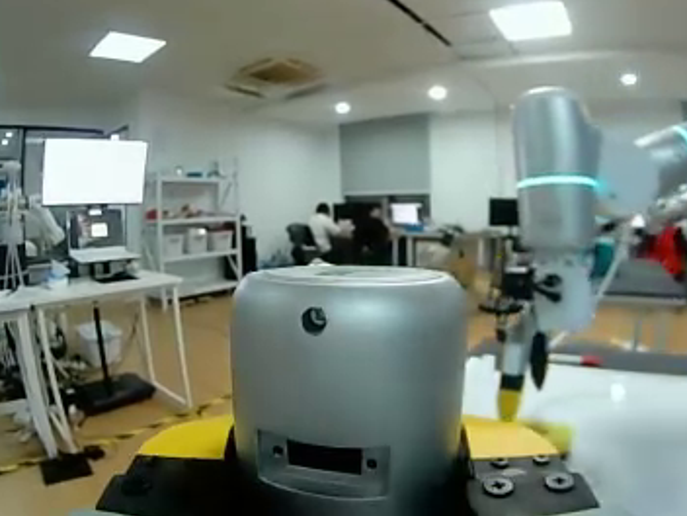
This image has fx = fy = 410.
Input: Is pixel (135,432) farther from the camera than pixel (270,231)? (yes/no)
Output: no
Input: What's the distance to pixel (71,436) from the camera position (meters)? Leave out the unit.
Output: 1.60
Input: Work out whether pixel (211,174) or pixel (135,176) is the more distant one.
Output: pixel (211,174)
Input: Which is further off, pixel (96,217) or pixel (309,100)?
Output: pixel (309,100)
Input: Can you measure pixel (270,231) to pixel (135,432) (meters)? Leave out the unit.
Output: 4.08
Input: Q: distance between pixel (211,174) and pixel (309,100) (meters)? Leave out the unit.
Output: 1.56
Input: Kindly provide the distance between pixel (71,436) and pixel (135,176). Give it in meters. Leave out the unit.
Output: 1.44
